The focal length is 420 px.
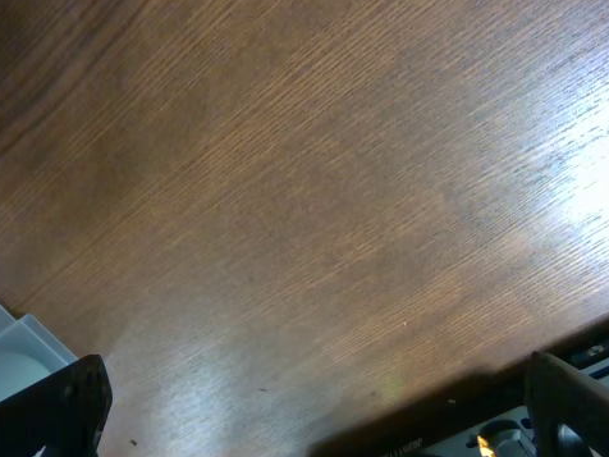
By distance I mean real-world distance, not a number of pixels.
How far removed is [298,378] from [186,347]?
0.085m

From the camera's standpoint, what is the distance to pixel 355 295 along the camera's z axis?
0.271 metres

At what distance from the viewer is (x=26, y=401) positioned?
0.234ft

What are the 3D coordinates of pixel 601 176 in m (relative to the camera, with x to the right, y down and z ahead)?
(0.165, -0.029, 0.226)

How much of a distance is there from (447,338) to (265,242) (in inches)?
5.44

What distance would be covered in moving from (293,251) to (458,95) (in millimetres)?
130

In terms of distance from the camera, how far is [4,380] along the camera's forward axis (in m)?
0.332

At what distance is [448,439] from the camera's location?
0.287m

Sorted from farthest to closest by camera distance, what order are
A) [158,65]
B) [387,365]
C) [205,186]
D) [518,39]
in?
1. [387,365]
2. [205,186]
3. [158,65]
4. [518,39]

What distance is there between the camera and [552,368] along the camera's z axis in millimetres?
85

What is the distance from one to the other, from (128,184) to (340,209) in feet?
0.428

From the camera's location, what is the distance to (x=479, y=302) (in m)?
0.265

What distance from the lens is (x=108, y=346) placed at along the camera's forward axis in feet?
1.012

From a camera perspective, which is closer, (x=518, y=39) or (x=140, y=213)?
(x=518, y=39)

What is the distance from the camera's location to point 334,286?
0.886 feet

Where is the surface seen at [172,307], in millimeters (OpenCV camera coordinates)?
(-92, 55, 288)

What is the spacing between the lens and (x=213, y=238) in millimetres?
264

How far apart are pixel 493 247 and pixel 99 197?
0.244 meters

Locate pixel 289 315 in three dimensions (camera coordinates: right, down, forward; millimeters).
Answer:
(-10, 59, 282)

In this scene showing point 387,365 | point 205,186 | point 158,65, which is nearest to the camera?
point 158,65

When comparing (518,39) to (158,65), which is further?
(158,65)

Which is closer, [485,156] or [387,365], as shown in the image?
[485,156]

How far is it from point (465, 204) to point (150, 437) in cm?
30.8
